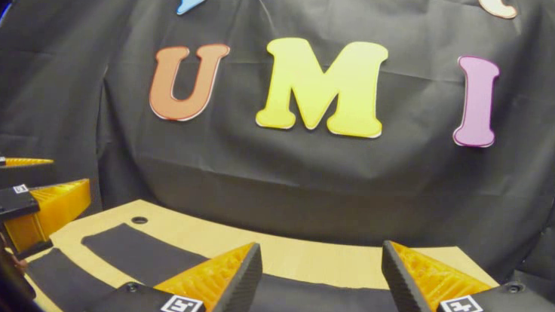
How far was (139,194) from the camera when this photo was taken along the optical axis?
77.7 cm

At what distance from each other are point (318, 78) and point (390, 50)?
23.2cm

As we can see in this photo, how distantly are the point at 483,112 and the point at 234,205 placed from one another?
0.829m

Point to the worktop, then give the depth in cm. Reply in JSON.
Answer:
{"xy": [323, 258], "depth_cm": 55.6}

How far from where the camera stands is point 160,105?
741 mm

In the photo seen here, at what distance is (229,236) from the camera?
0.674 metres

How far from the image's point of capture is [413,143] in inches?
22.47

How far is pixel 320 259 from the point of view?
552mm

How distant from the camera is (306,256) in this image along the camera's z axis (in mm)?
568

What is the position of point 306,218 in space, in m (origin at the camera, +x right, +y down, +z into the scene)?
(0.080, 0.210, 0.691)

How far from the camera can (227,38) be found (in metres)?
0.726

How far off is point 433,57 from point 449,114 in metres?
0.200

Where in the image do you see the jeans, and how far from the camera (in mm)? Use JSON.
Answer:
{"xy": [323, 311], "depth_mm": 342}

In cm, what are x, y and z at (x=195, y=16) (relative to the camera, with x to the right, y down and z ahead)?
(-34.0, -58.4, 74.7)

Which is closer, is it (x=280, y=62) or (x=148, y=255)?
(x=148, y=255)

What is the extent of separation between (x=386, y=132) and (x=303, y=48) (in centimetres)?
36.6

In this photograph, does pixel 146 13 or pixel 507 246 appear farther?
pixel 146 13

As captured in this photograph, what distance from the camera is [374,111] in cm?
60.6
